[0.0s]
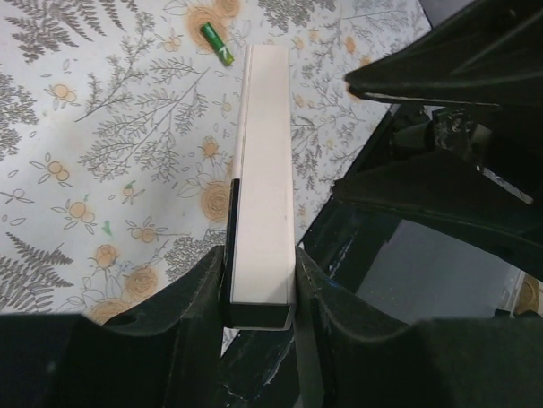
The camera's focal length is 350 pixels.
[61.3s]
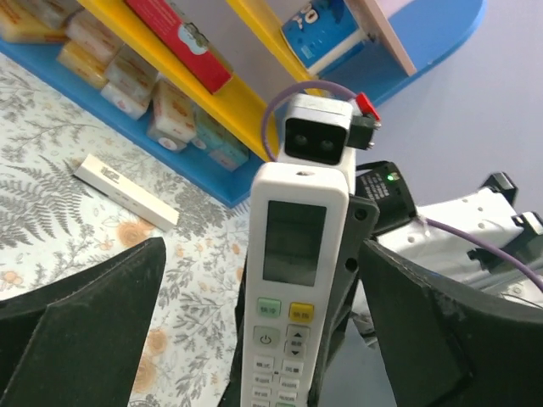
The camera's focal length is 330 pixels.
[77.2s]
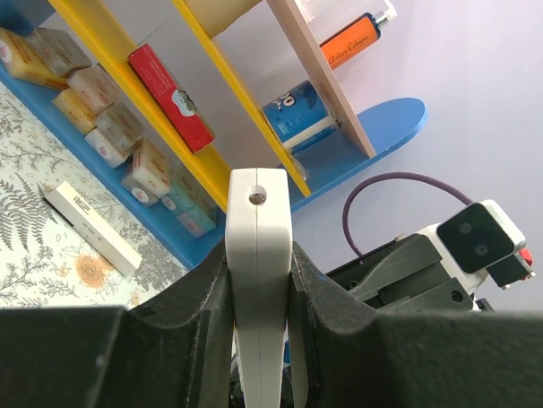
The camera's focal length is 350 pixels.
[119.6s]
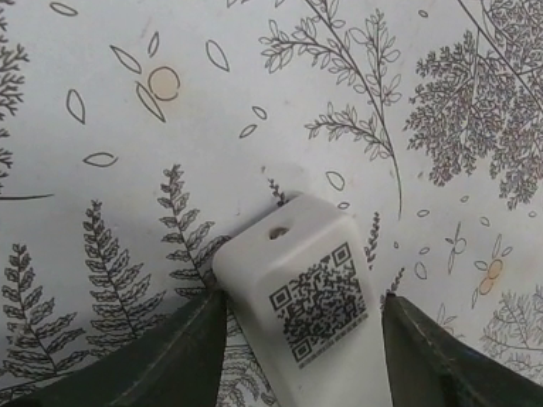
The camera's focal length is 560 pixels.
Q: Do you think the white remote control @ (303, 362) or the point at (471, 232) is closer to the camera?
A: white remote control @ (303, 362)
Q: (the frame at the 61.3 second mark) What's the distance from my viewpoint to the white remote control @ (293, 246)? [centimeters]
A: 12.8
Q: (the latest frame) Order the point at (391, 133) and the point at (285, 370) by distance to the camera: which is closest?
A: point at (285, 370)
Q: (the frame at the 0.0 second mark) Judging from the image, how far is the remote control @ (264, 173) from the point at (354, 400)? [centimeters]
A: 9.9
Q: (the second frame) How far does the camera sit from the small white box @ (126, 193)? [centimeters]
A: 45.0
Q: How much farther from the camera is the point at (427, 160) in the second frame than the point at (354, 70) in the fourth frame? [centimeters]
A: 56.1
